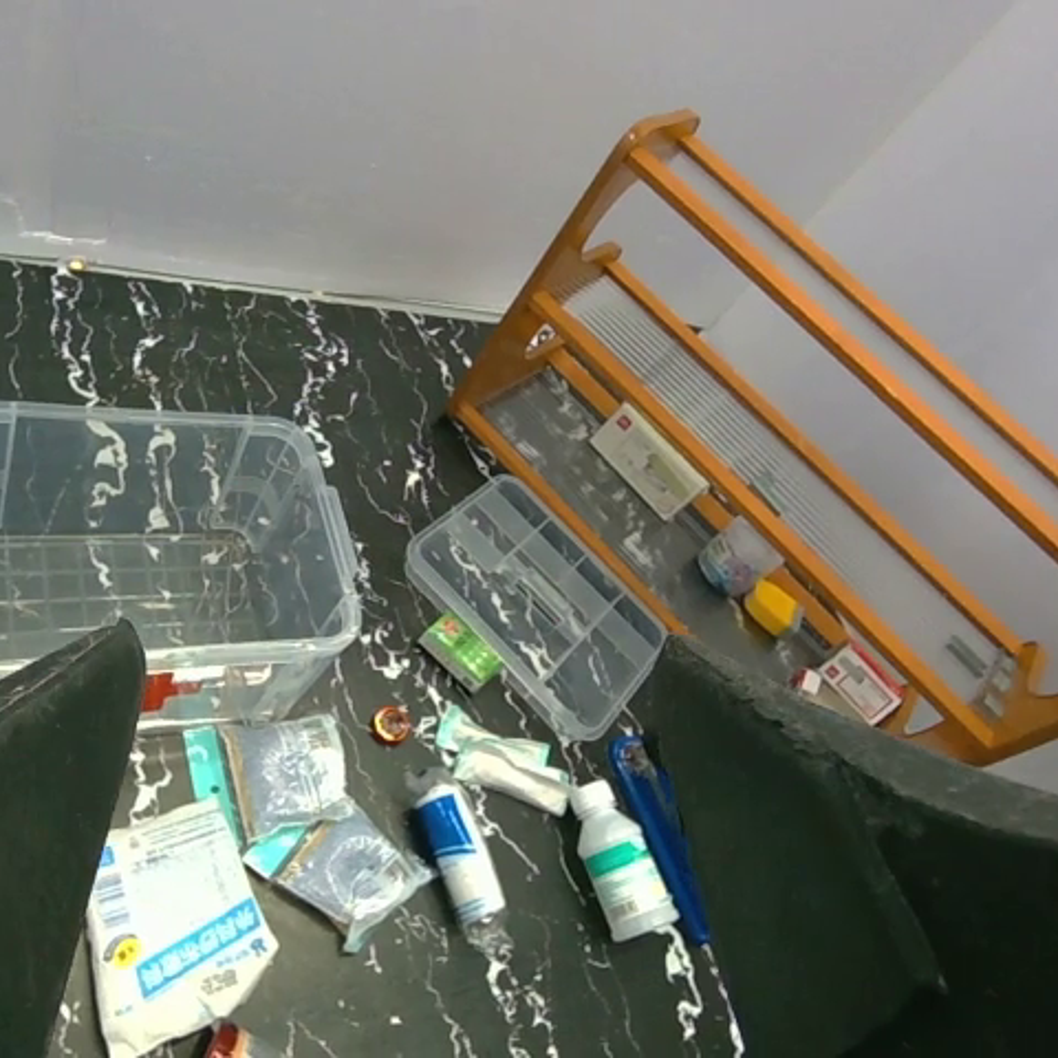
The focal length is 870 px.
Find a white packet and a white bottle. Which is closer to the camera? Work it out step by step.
White packet: pixel (181, 937), depth ≈ 45.9 cm
White bottle: pixel (631, 893), depth ≈ 55.9 cm
Depths: 45.9 < 55.9
Answer: white packet
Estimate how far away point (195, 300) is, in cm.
75.7
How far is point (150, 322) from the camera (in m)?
0.721
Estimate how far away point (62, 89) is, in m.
0.627
